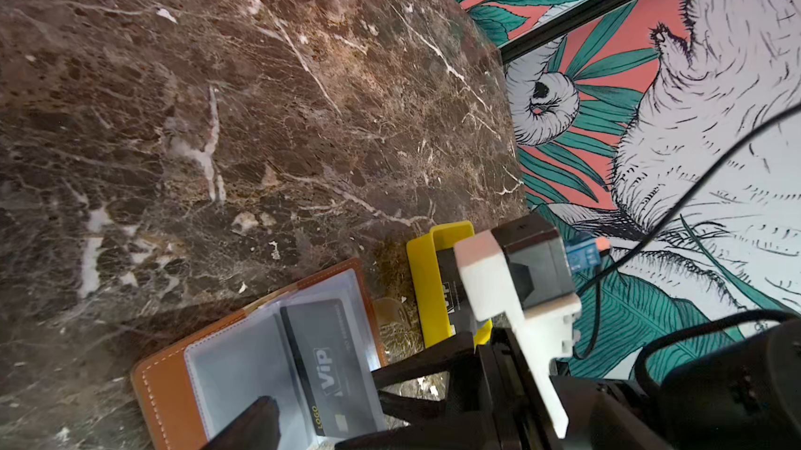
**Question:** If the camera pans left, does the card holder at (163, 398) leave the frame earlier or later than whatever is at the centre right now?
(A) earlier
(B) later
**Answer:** (B) later

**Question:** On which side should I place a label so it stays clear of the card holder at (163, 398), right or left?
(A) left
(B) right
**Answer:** (B) right

